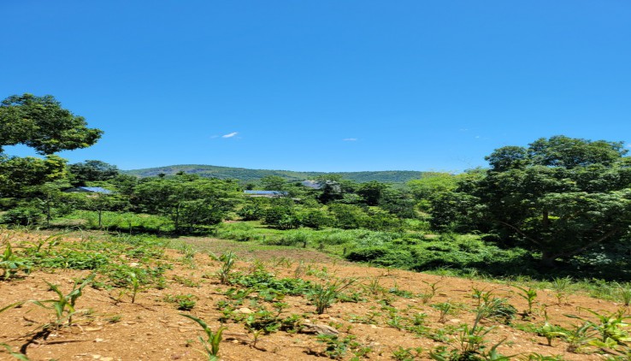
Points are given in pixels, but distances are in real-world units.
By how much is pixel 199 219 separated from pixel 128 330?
53.9 ft

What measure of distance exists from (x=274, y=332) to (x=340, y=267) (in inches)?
203

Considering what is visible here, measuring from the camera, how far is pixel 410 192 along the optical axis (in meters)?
48.8

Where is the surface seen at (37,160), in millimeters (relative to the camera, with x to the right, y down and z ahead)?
(-12678, -915, 14047)

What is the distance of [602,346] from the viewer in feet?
9.70

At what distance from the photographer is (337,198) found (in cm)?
4353

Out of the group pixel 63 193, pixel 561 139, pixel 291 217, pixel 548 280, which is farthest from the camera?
pixel 291 217

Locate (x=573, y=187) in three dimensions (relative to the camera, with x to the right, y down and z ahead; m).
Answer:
(7.62, 0.21, 9.12)

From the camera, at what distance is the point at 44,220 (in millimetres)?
16516

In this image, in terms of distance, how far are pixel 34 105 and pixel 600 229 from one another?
2495 centimetres

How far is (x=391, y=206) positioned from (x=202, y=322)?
103 ft

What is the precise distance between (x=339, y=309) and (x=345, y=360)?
4.48 feet

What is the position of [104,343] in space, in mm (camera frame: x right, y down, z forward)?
(-1555, 1202, 2275)

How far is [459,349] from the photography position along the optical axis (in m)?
2.74

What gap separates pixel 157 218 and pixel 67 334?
728 inches

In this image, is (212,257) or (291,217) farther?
(291,217)

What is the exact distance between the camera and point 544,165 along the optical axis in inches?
401

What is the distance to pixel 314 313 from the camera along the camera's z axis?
3545mm

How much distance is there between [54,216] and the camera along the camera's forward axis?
17938 millimetres

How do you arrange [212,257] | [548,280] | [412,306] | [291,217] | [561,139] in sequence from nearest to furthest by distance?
[412,306], [212,257], [548,280], [561,139], [291,217]

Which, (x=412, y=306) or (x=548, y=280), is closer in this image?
(x=412, y=306)

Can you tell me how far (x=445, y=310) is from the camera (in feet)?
12.4

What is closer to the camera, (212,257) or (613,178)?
(212,257)
